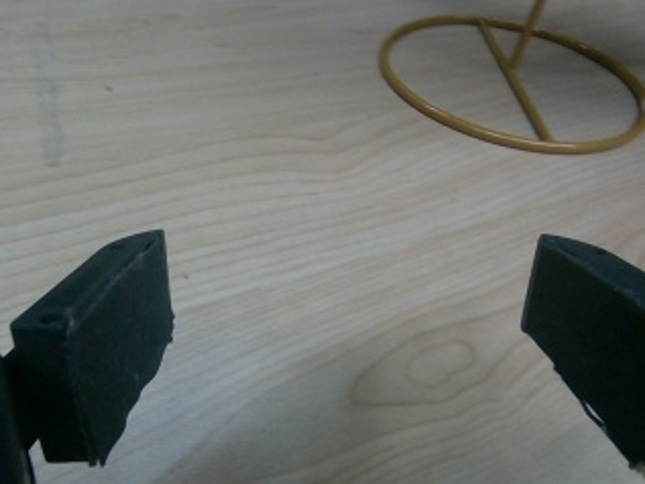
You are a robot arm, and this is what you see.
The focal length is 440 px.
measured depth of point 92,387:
7 centimetres
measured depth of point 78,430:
7 centimetres
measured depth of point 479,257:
17 centimetres
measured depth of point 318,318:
15 centimetres
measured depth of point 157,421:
12 centimetres
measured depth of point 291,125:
22 centimetres
